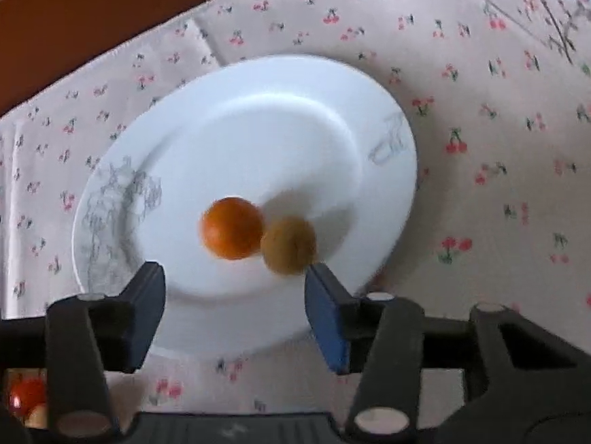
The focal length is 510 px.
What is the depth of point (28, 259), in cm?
31.8
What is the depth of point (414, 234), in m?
0.23
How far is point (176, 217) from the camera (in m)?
0.29
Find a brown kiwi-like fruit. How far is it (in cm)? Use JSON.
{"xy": [290, 243], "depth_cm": 23.2}
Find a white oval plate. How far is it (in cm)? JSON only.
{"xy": [308, 138], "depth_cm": 29.1}
